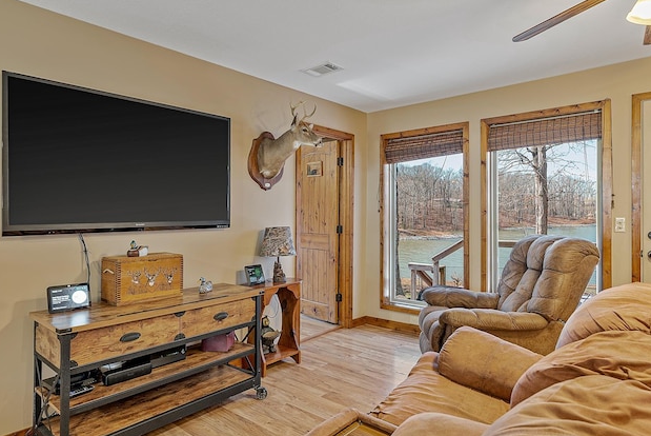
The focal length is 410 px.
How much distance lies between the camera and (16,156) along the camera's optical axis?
2320 mm

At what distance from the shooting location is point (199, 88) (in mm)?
3292

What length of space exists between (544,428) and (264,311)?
3.19m

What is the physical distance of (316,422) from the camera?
8.79 feet

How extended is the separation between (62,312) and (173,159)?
4.02ft

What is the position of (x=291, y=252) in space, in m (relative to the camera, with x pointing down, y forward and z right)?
(0.30, 3.66, -0.30)

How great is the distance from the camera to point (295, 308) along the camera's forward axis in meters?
3.72

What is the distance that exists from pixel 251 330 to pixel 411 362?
4.81 ft

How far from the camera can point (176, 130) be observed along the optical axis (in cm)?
306

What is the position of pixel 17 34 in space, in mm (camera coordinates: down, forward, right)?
(-1056, 2391, -1774)

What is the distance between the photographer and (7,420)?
237 centimetres

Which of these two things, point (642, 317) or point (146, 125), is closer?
point (642, 317)

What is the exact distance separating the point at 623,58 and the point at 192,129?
11.3ft

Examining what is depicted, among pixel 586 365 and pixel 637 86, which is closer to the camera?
pixel 586 365

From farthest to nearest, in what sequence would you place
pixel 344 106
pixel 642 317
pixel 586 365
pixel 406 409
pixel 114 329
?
1. pixel 344 106
2. pixel 114 329
3. pixel 406 409
4. pixel 642 317
5. pixel 586 365

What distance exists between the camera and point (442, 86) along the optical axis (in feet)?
13.3

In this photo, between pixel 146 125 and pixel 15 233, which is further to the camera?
pixel 146 125

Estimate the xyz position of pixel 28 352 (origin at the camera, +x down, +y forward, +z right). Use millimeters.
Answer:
(789, 2448, -1745)

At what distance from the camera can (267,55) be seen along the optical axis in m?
3.23

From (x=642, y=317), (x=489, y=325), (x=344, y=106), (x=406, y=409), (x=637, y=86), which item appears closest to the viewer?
(x=642, y=317)

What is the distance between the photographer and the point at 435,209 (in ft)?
15.0

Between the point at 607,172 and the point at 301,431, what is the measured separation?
3131 millimetres

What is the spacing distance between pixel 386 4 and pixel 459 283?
292 cm
